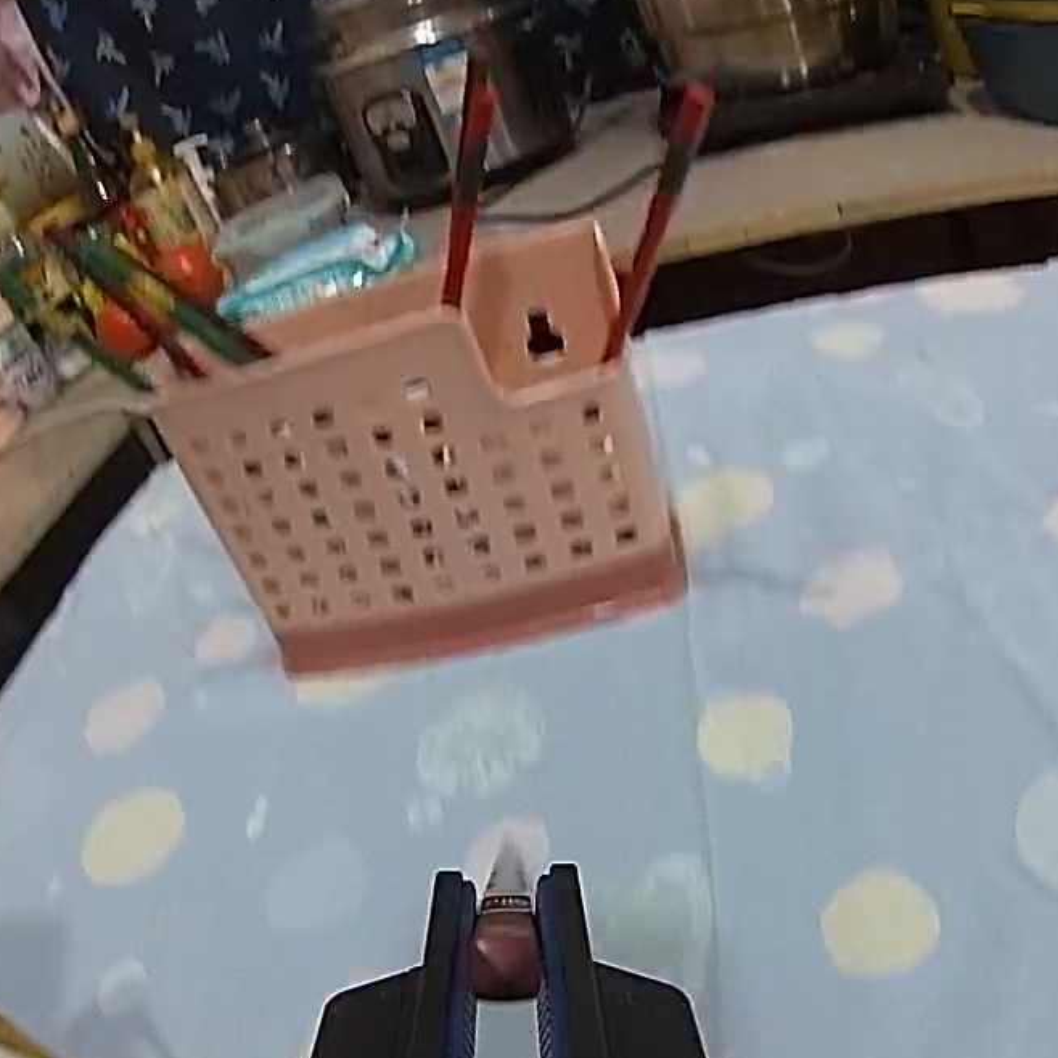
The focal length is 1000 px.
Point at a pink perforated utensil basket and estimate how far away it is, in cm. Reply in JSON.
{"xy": [426, 479], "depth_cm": 37.3}
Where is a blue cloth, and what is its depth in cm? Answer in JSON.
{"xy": [185, 23], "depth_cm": 111.6}
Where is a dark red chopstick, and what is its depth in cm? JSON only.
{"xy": [481, 89], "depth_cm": 28.1}
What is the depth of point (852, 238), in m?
0.74
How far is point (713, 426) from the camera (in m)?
0.49
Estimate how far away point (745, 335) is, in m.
0.56
